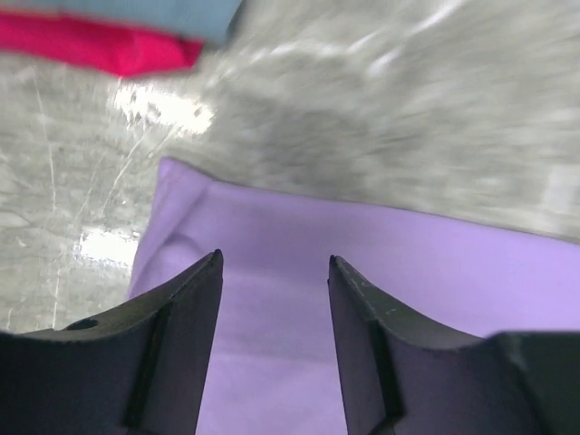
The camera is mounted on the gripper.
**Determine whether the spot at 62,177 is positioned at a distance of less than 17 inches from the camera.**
yes

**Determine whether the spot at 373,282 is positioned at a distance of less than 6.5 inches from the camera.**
no

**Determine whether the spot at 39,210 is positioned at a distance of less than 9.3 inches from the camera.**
yes

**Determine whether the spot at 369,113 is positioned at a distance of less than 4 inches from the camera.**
no

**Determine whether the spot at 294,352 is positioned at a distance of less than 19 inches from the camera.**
yes

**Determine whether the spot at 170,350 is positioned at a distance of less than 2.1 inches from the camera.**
no

